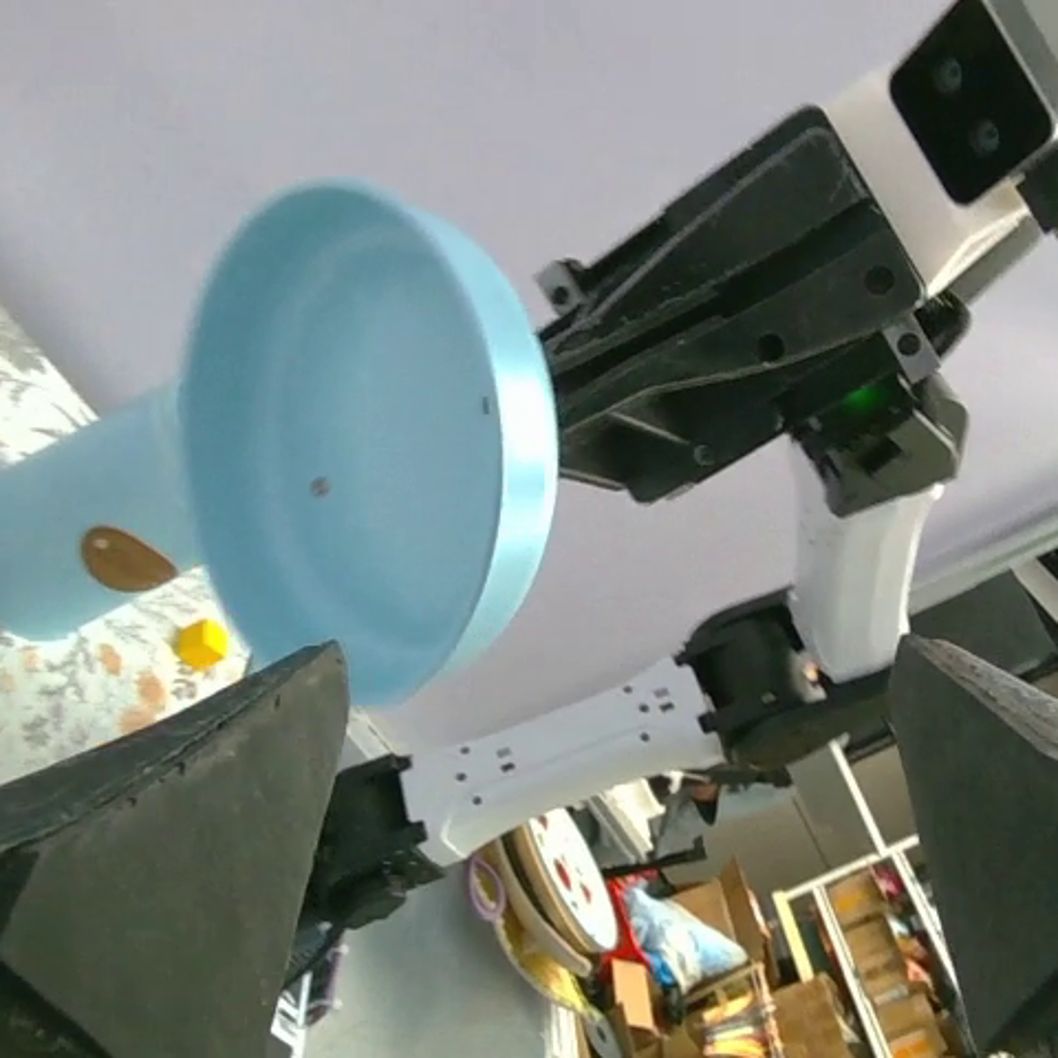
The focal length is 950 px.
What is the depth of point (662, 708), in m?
0.580
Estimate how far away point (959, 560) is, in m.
0.938
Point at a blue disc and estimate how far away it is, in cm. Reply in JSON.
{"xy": [362, 386], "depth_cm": 22.8}
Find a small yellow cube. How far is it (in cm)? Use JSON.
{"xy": [201, 649], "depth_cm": 69.8}
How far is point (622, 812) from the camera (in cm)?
153.1
